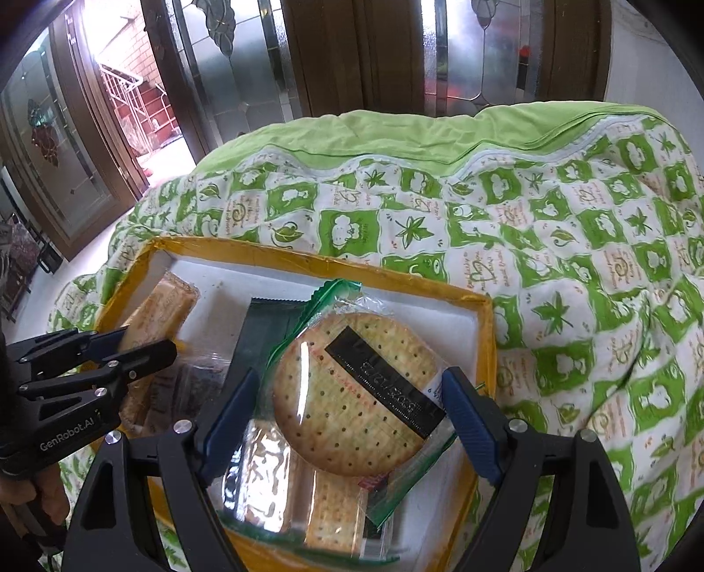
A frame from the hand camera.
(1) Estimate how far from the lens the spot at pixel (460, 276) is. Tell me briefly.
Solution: Looks like 16.7 cm.
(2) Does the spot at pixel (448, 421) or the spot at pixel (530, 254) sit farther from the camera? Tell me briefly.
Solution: Probably the spot at pixel (530, 254).
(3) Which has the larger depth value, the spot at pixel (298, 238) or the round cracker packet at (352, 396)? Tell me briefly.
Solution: Farther: the spot at pixel (298, 238)
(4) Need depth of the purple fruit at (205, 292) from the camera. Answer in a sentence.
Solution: I can't spot any purple fruit.
